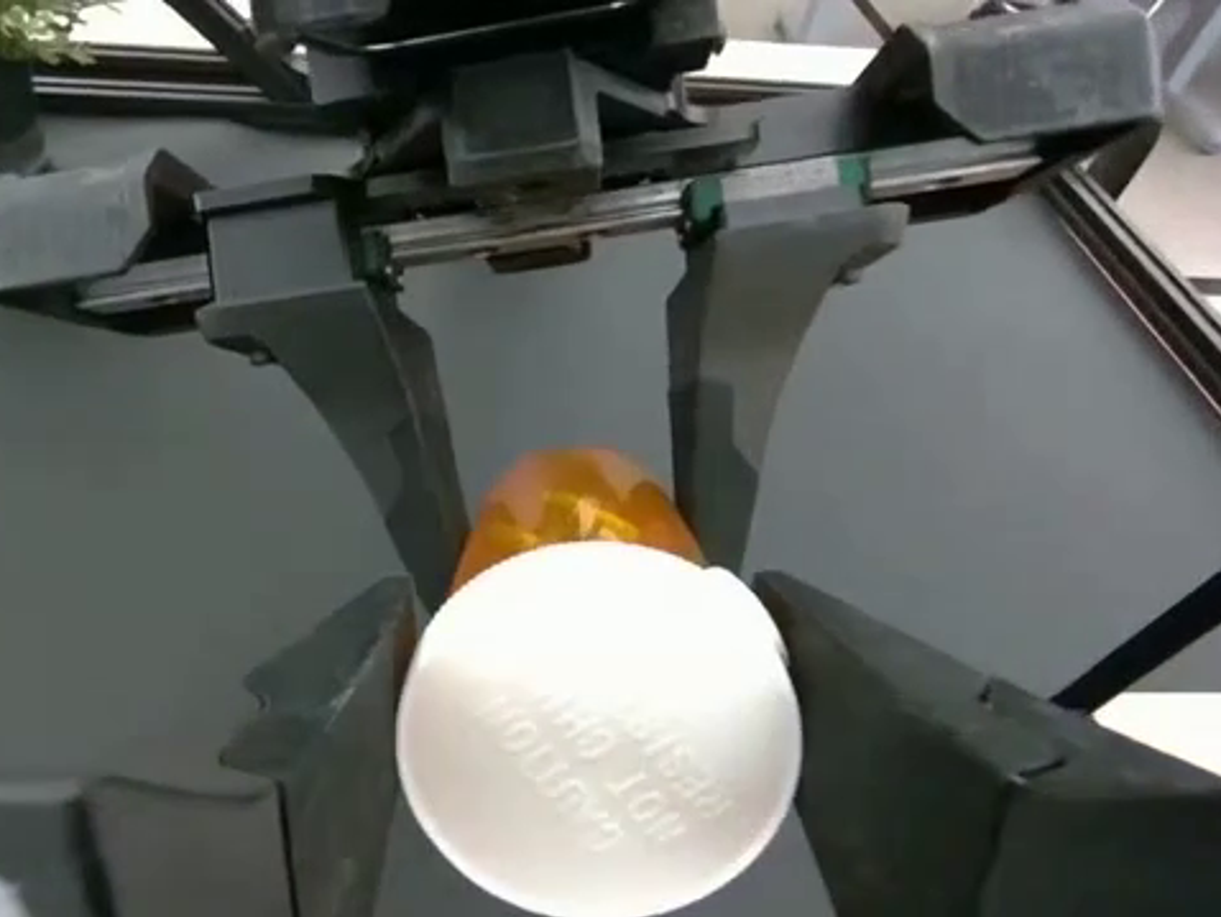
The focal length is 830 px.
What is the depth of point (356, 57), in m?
0.119
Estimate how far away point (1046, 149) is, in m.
0.124
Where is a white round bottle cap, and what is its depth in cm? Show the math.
Pixel: (601, 724)
Opposite edges: (399, 730), (798, 730)
Size in the image = 798 - 399 = 399 px
Real size ≈ 4.1 cm
Depth = focal length · real size / size in the image = 830 · 4.1 / 399 = 8.5 cm
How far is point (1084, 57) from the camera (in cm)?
11.3
